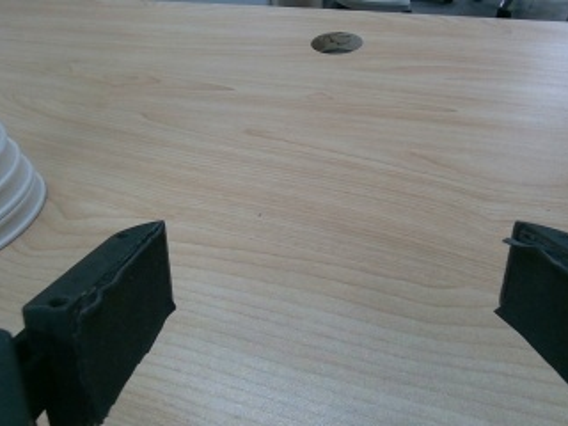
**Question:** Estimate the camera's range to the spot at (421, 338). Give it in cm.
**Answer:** Somewhere near 16.2 cm.

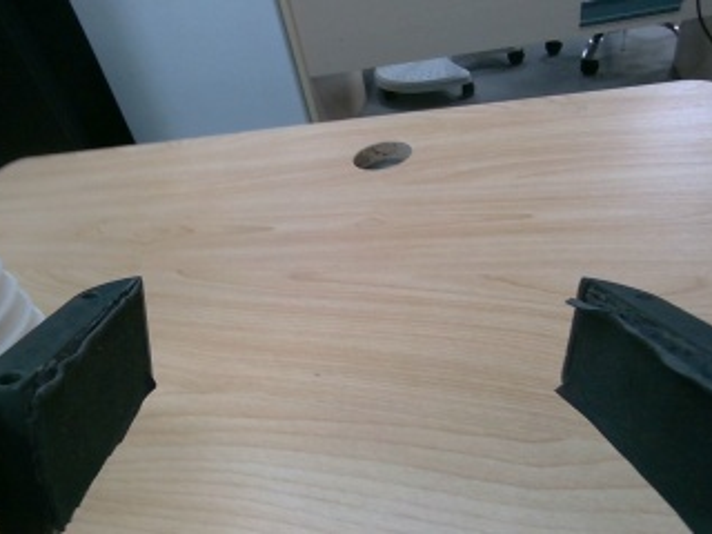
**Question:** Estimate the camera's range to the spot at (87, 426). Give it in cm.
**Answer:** Somewhere near 6.9 cm.

